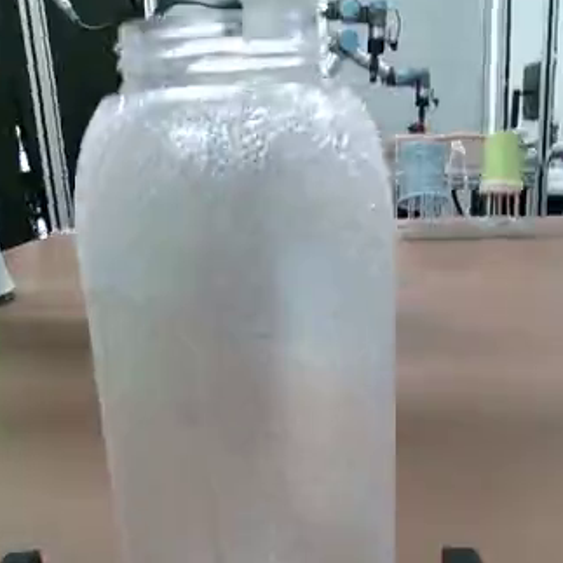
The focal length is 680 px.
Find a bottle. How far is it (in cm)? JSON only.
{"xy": [236, 215], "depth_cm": 15.4}
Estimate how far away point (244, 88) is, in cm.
15.5
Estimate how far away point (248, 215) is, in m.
0.154
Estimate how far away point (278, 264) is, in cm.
15.8
